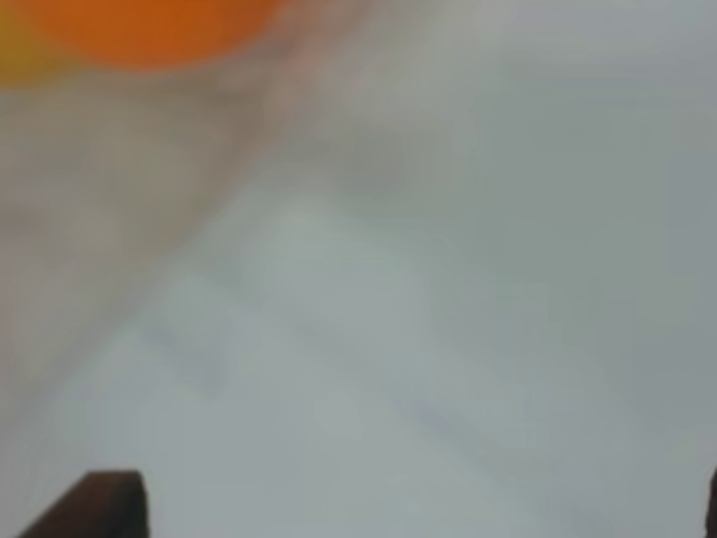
Question: Tell me how far into the scene pixel [375, 212] sits, measured from the camera. Use m. Format: JSON
Answer: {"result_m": 0.260}

Question: Tell me how far into the scene pixel [434, 315] sits, measured from the camera. Use m. Format: JSON
Answer: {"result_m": 0.247}

Question: Tell me how far into the scene pixel [649, 358] sits, measured from the camera. Use m. Format: JSON
Answer: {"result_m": 0.214}

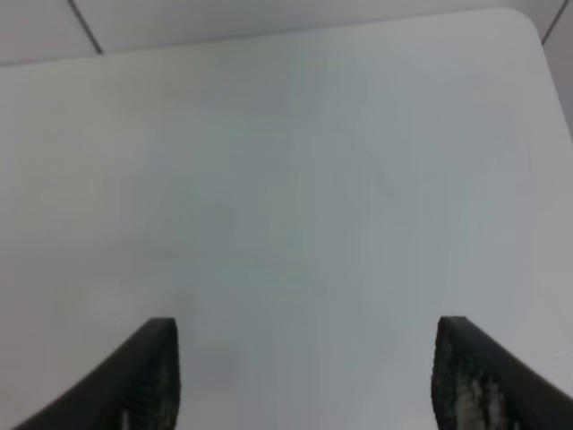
Question: Tell me how far into the scene pixel [238, 218] sits, measured from the camera. Use m. Format: JSON
Answer: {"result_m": 0.395}

Question: Tell me how far into the scene pixel [494, 210] sits, measured from the camera. Use m. Format: JSON
Answer: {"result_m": 0.390}

Question: Tell me how far into the scene pixel [218, 36] sits, measured from the camera. Use m. Format: JSON
Answer: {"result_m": 0.441}

